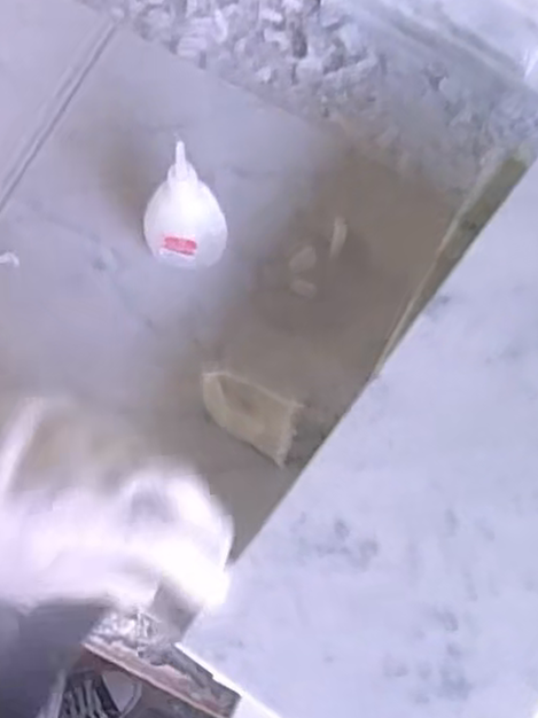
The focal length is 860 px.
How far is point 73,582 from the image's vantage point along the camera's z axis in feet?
1.15

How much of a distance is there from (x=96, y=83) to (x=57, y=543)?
0.33 m

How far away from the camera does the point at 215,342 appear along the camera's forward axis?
51.1 centimetres

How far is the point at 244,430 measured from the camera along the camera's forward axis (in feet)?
1.60

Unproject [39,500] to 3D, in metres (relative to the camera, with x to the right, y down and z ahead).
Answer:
(-0.090, 0.056, 0.328)

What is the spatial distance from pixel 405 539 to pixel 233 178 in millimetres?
259

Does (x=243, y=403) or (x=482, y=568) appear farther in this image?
(x=243, y=403)

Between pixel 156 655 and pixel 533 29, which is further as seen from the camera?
pixel 533 29

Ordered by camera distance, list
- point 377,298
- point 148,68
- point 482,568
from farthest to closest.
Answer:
point 148,68
point 377,298
point 482,568

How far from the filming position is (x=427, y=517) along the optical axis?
1.306 ft

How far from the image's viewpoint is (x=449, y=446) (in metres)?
0.41

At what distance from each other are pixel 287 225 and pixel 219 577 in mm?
239

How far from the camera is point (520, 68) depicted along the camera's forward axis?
0.56 m

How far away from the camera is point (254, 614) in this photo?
374 millimetres

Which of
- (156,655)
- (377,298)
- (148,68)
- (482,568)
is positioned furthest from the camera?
(148,68)

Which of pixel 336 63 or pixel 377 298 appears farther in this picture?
pixel 336 63

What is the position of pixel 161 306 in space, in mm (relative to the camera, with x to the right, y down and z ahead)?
(-64, -27, 520)

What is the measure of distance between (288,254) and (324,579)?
8.47 inches

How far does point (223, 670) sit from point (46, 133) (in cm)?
34.2

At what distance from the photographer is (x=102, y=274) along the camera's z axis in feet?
1.71

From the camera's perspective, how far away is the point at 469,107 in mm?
594

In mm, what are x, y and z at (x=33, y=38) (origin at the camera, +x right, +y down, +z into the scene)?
(-144, -185, 572)

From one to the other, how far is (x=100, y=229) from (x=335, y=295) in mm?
143
